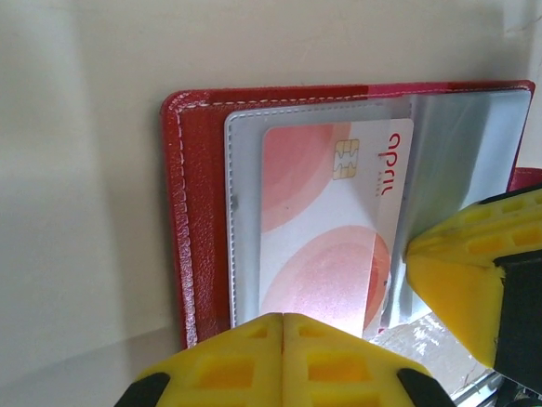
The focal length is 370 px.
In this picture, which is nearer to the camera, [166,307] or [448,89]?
[166,307]

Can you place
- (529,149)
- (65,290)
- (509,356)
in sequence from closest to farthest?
1. (65,290)
2. (509,356)
3. (529,149)

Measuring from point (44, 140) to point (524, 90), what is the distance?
169mm

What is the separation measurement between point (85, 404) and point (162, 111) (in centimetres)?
7.7

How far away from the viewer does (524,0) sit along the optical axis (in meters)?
0.14

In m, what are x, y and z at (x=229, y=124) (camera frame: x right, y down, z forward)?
(-0.009, -0.017, 0.081)

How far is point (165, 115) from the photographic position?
0.248 feet

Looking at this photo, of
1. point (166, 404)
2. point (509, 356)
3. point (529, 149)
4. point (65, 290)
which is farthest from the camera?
point (529, 149)

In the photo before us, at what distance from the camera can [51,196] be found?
2.90 inches

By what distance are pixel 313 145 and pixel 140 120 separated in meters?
0.04

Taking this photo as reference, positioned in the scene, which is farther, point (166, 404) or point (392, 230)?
point (392, 230)

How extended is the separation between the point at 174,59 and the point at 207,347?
6.0 centimetres

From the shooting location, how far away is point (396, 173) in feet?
0.38

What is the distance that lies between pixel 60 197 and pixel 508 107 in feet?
0.51

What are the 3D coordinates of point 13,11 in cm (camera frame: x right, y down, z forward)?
(-4.3, -3.2, 6.1)

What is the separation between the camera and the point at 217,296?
0.317 feet

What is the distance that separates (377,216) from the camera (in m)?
0.12

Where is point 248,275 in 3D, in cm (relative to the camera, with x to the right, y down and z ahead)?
(-0.6, 1.9, 9.8)

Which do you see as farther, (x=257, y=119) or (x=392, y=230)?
(x=392, y=230)

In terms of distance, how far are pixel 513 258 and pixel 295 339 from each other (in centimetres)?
6.8

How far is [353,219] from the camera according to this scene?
112 millimetres

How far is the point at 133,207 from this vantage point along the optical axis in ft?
0.27

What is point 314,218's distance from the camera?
0.10m
